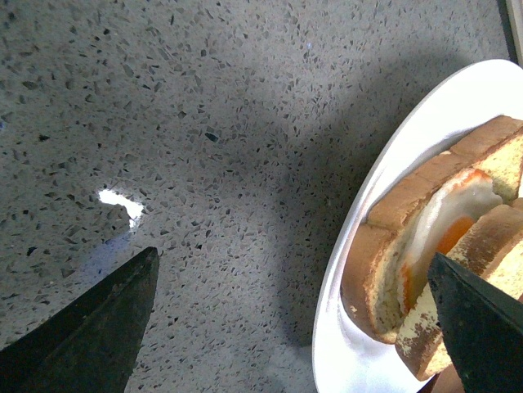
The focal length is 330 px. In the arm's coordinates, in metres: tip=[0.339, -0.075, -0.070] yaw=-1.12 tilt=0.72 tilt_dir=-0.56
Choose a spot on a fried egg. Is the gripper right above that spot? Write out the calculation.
Fried egg: pixel (445, 225)
Where the gripper would land: (225, 240)
Offset right in the image: about 0.116 m
Offset up in the image: about -0.002 m
Image right, in the arm's axes = (cos(yaw), sin(yaw)) = (cos(-1.12), sin(-1.12)) = (0.436, -0.900)
Image up, in the arm's axes = (-sin(yaw), cos(yaw)) = (0.900, 0.436)
Move = offset right * image right + offset up * image up = 0.116 * (0.436, -0.900) + (-0.002) * (0.900, 0.436) = (0.049, -0.105) m
Target = tip + move = (0.339, -0.075) + (0.049, -0.105) = (0.388, -0.180) m
Distance to move = sqrt(0.049^2 + (-0.105)^2) = 0.116 m
Lined up (within 0.02 m)? 0.116 >= 0.02, so no
